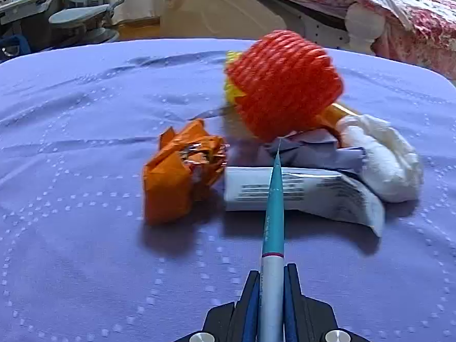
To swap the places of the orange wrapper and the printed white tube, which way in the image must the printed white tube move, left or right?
left
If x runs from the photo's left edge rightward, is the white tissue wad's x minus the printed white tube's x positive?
yes
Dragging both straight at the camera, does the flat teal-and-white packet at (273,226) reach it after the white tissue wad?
no
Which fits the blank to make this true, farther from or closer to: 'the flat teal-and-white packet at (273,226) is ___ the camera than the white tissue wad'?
closer to
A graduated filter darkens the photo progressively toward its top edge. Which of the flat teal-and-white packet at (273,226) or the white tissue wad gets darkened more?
the white tissue wad
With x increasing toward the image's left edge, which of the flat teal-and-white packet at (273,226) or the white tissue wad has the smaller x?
the white tissue wad
